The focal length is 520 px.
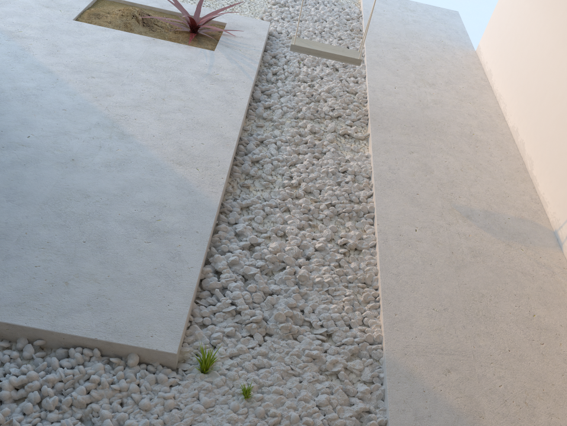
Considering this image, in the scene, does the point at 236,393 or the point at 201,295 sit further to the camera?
the point at 201,295

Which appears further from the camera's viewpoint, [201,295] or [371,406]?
[201,295]

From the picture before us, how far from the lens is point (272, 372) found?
6.59 ft

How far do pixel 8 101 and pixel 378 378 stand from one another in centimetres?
244

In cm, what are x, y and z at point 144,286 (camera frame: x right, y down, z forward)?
(-57, 30, 211)

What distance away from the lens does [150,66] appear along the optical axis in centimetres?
355

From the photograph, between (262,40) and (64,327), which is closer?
(64,327)

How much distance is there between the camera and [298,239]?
259 centimetres

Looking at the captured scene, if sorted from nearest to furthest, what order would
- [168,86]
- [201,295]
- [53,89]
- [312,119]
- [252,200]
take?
[201,295], [252,200], [53,89], [168,86], [312,119]

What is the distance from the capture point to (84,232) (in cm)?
228

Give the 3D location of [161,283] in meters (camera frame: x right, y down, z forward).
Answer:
(-0.51, 0.29, 2.14)

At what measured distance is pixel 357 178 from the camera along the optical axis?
3.19 meters

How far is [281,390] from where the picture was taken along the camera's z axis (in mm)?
1928

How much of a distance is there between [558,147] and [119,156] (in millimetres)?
2572

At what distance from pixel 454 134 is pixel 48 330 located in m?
2.94

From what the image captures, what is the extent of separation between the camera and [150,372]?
1.92m

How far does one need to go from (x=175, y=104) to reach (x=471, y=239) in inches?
74.8

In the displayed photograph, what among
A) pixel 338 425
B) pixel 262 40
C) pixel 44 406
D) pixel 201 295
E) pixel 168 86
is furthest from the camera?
pixel 262 40

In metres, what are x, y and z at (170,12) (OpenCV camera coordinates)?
(-0.90, -1.58, 4.31)

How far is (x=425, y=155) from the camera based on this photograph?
11.3 ft

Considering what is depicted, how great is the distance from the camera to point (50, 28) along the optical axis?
369 centimetres

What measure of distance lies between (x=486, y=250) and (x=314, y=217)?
0.94 metres

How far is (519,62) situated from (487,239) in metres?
1.86
